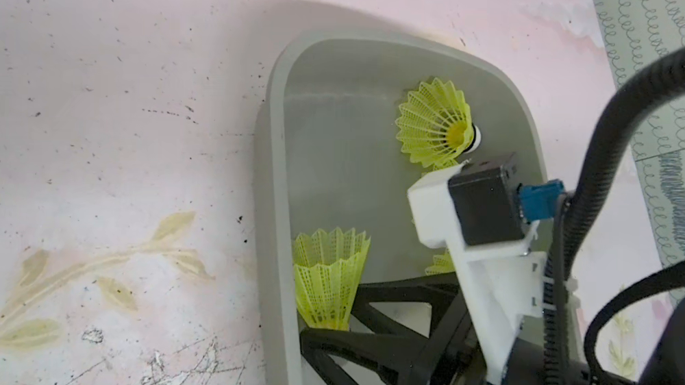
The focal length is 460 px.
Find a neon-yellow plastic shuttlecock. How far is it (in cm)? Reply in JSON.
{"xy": [437, 132], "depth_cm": 37.5}
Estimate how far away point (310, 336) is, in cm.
26.2
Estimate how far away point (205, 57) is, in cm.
30.8
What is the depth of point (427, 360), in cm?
20.7
